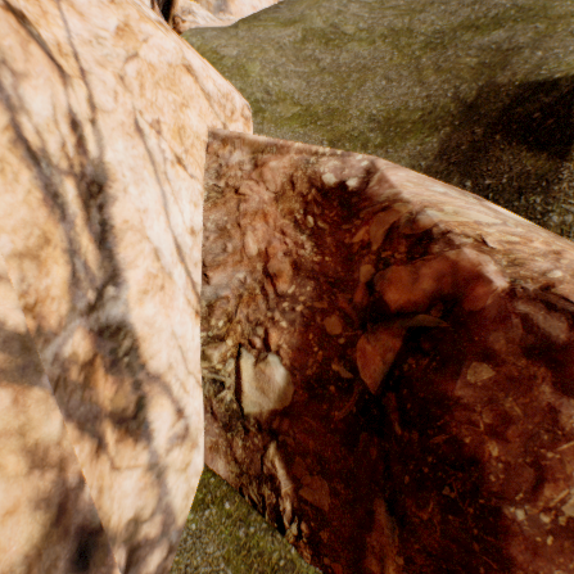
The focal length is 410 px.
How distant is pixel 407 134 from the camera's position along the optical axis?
317 inches

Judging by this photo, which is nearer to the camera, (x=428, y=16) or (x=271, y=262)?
(x=271, y=262)

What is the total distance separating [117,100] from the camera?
521 cm

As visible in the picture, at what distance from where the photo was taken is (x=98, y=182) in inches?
183

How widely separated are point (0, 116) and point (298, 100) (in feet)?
26.6

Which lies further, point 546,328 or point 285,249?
point 285,249

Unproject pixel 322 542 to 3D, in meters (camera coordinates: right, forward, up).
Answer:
(0.33, 4.46, -2.56)

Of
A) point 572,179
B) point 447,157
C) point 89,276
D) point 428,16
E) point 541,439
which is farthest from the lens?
point 428,16

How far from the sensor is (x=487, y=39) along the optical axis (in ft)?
29.3

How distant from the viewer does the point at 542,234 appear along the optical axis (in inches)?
193

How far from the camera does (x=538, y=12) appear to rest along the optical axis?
881 centimetres

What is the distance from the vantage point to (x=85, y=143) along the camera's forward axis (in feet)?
14.7

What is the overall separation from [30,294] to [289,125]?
25.2 feet

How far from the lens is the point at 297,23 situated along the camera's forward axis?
12015 millimetres

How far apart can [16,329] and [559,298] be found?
4.04m

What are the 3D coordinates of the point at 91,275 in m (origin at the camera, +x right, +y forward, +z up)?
(-2.14, 4.29, 0.13)

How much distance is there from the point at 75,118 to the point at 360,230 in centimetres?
380

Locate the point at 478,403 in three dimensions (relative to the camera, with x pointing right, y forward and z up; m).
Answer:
(1.53, 3.63, -0.93)

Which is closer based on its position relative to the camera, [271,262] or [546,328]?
[546,328]

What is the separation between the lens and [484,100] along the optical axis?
7.49 meters

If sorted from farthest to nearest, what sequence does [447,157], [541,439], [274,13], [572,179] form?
1. [274,13]
2. [447,157]
3. [572,179]
4. [541,439]

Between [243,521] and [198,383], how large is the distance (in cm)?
171

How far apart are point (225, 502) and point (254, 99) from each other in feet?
29.2
